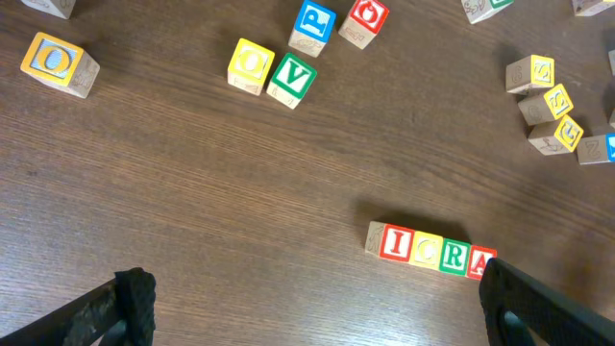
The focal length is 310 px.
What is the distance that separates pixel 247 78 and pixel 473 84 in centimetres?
24.7

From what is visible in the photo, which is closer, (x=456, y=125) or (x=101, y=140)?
(x=101, y=140)

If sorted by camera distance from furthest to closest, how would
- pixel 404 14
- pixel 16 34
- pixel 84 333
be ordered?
1. pixel 404 14
2. pixel 16 34
3. pixel 84 333

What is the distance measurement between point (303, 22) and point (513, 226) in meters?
0.30

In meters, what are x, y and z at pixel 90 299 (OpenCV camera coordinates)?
(-0.049, 0.028, 0.070)

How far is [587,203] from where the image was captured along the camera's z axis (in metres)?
0.37

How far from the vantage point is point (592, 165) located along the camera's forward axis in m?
0.37

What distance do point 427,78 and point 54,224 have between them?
35.8 centimetres

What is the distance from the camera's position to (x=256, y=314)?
0.880 ft

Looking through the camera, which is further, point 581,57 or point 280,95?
point 581,57

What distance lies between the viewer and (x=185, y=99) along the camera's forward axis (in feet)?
0.87

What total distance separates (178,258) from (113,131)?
0.377ft

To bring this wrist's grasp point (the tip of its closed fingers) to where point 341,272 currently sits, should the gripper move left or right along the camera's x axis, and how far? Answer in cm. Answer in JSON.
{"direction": "right", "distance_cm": 3.2}

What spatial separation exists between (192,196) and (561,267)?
15.99 inches

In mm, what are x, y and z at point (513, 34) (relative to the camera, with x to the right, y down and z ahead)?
(238, -161, 357)

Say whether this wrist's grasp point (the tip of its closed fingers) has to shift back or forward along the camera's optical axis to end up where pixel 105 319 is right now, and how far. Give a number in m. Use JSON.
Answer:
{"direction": "back", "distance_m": 0.026}

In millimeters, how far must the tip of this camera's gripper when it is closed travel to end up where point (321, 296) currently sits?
204

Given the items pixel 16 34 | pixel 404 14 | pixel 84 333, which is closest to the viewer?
pixel 84 333

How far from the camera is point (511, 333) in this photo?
75 mm

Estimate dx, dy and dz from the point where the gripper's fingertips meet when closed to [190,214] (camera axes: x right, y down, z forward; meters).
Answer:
(-0.097, 0.001, 0.165)

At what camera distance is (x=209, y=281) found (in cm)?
26.1

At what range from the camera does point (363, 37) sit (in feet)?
0.95

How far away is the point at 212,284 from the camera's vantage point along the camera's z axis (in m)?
0.26

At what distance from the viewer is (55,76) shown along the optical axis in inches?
8.46

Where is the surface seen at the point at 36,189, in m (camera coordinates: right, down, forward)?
(-0.206, 0.012, 0.234)

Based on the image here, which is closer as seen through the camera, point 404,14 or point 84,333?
point 84,333

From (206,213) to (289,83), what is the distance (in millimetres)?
129
